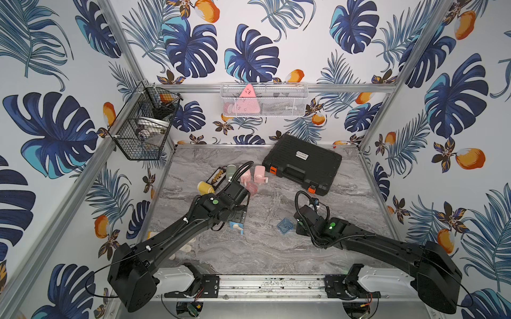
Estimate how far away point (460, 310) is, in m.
0.644
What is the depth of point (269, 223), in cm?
92.7
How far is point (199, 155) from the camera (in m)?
1.197
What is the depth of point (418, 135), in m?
0.826
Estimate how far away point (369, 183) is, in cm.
109.9
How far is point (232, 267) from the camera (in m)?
0.812
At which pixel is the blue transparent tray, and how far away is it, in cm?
(284, 225), 92.2 cm
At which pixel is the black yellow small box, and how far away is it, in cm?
(216, 176), 108.0 cm
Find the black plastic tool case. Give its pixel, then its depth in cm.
(321, 167), 104.9 cm
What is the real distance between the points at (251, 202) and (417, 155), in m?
0.758
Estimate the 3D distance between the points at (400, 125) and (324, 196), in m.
0.474
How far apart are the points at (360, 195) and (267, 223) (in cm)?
51.2
